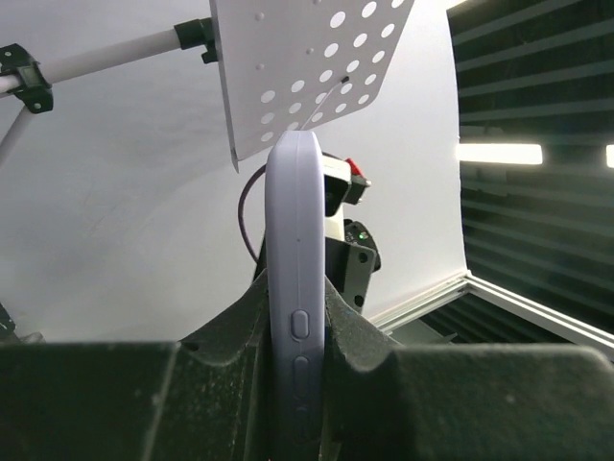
[request] Judging from the image, how far is point (538, 237) from point (412, 53)?
[A] 2088mm
[B] 998mm
[C] 3019mm
[D] 1444mm
[reply] A
[request] Judging from the image, how far is point (512, 338) from point (557, 240)?
[A] 3746mm
[B] 938mm
[C] 7486mm
[D] 1875mm
[reply] B
[request] Judging from the image, how far is point (310, 53) from point (65, 429)?
[A] 238mm
[B] 478mm
[C] 961mm
[D] 1930mm
[reply] B
[request] I'm trying to tell which is farther from the camera, point (65, 429) or point (538, 237).
[A] point (65, 429)
[B] point (538, 237)
[reply] B
[request] Find the distance between point (372, 206) and the camera.
[A] 826mm
[B] 1478mm
[C] 462mm
[D] 2645mm
[reply] A
[request] What's the distance from my viewpoint to point (557, 240)?
[A] 1164mm
[B] 2237mm
[reply] B
